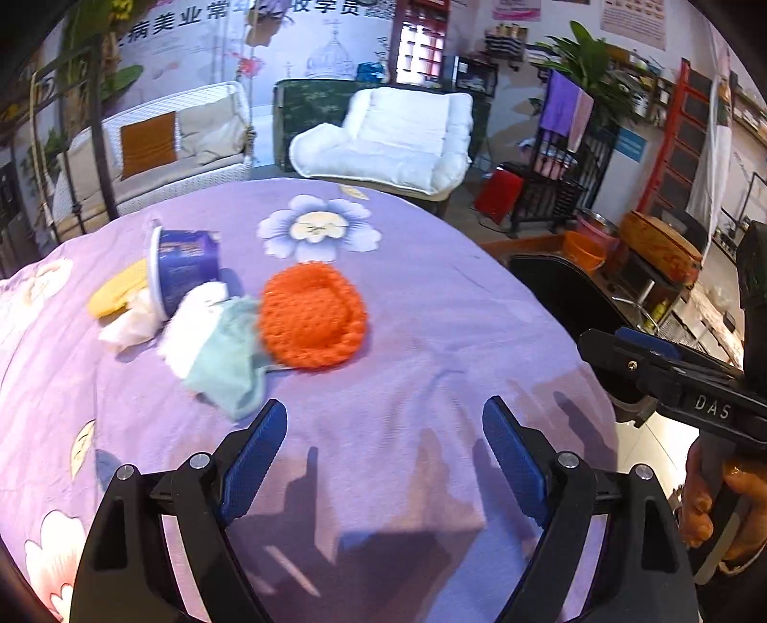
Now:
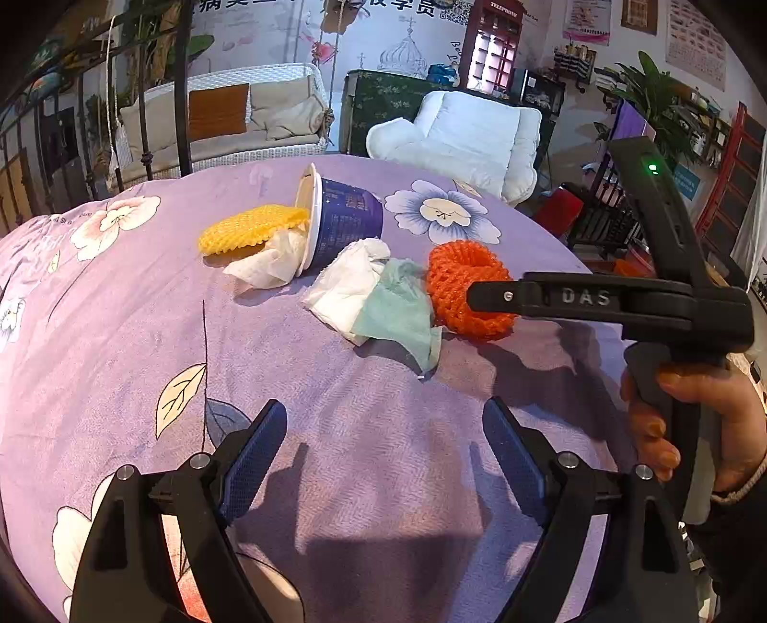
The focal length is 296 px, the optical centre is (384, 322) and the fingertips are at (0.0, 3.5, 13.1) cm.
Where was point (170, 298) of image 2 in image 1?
[76, 361]
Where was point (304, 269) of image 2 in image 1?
[164, 321]
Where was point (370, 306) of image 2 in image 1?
[203, 355]
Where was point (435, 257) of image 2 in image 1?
[267, 290]
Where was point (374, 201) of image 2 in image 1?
[210, 243]
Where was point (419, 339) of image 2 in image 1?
[239, 383]
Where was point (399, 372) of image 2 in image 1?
[218, 419]
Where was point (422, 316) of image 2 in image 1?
[244, 359]
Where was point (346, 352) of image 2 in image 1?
[189, 401]
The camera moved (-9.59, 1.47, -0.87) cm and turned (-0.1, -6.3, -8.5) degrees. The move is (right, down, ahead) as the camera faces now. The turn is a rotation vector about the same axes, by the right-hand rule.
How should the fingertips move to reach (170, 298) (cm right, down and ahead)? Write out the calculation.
In image 1: (76, 361)
Lens distortion: too large to triangulate
Estimated depth ≈ 19.1 cm
Right of the camera ≈ -17.2 cm
Down from the camera ≈ -1.9 cm
From the fingertips = (right, down, depth) - fingertips = (-17.2, -1.9, 19.1) - (0.0, 3.5, 13.1) = (-17.2, -5.4, 6.0) cm
Between the fingers? no
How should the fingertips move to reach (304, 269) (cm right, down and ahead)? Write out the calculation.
In image 1: (164, 321)
Lens distortion: too large to triangulate
Estimated depth ≈ 21.3 cm
Right of the camera ≈ -6.0 cm
Down from the camera ≈ -3.9 cm
From the fingertips = (right, down, depth) - fingertips = (-6.0, -3.9, 21.3) - (0.0, 3.5, 13.1) = (-6.0, -7.4, 8.2) cm
Between the fingers? no
